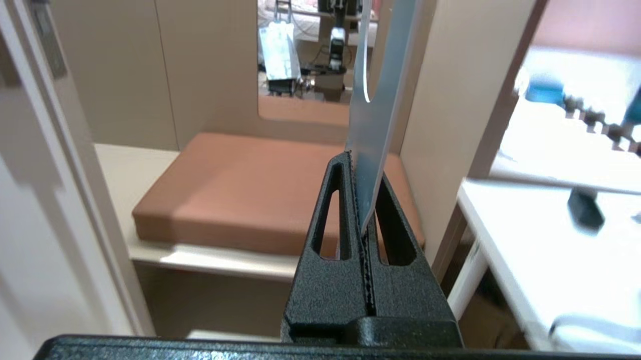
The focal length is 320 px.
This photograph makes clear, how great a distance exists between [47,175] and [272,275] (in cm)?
45.8

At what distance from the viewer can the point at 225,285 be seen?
3.616 ft

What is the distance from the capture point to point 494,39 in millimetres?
517

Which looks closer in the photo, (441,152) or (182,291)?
(441,152)

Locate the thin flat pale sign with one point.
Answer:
(373, 120)

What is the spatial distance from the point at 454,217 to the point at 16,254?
32.67 inches

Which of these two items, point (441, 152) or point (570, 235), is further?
point (441, 152)

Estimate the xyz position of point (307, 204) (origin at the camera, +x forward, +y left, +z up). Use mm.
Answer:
(810, 35, -54)

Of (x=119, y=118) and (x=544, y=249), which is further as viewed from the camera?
(x=119, y=118)

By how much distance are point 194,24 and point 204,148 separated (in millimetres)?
353

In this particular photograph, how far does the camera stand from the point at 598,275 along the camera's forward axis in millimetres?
388

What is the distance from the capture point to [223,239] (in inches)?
30.00

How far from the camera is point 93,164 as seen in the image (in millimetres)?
540

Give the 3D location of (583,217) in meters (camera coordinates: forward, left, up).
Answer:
(0.483, -0.394, -0.052)

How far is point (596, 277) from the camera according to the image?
385mm

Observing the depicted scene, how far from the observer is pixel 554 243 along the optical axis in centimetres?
43.5

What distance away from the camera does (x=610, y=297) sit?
0.362 metres

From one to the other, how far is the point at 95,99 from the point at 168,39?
34.4 cm
